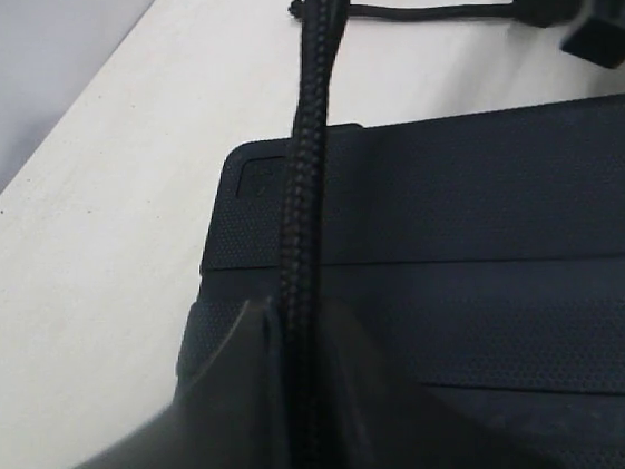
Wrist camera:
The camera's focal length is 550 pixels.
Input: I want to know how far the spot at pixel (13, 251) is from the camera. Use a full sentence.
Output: The spot at pixel (13, 251) appears at a camera distance of 32.4 cm.
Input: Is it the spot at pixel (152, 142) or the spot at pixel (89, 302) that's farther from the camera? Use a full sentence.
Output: For the spot at pixel (152, 142) versus the spot at pixel (89, 302), the deeper object is the spot at pixel (152, 142).
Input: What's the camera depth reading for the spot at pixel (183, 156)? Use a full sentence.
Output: Seen from the camera, the spot at pixel (183, 156) lies at a depth of 31.5 cm.
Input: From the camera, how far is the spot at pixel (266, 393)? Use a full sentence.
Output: The range from the camera to the spot at pixel (266, 393) is 7.7 cm.
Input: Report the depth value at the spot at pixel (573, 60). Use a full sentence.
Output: The distance from the camera to the spot at pixel (573, 60) comes out to 26.2 cm.
